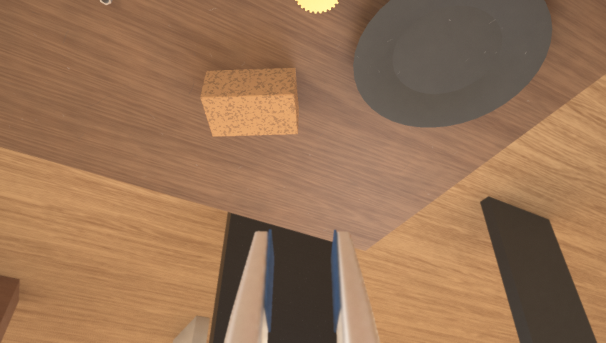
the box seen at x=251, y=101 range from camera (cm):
44.3
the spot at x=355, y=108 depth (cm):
50.5
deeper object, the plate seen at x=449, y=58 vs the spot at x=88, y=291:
spot at x=88, y=291
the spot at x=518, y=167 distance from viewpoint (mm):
1547
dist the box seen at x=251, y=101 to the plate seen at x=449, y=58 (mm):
205
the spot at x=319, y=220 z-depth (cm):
69.5
